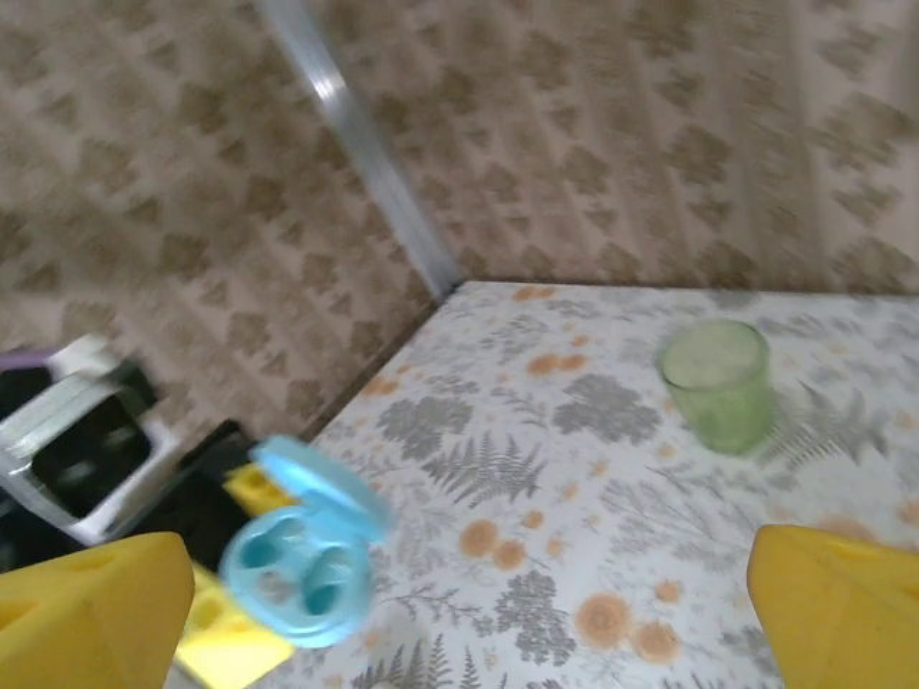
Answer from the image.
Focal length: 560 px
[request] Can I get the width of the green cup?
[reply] 75 mm
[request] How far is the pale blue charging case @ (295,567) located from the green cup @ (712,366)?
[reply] 388 mm
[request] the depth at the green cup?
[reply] 470 mm
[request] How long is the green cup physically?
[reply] 107 mm
